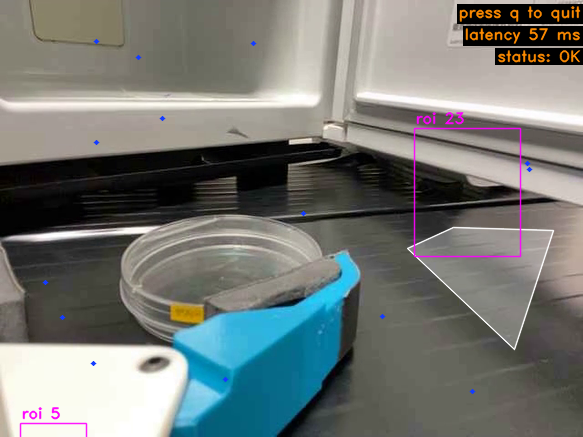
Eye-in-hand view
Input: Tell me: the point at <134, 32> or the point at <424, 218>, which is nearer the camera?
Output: That would be the point at <424, 218>.
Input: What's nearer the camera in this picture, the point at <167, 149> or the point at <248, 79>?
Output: The point at <167, 149>, I think.
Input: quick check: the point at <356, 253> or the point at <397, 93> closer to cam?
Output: The nearer one is the point at <356, 253>.
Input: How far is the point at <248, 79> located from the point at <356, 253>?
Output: The distance is about 31.3 cm.
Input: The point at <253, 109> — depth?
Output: Somewhere near 35.7 cm.
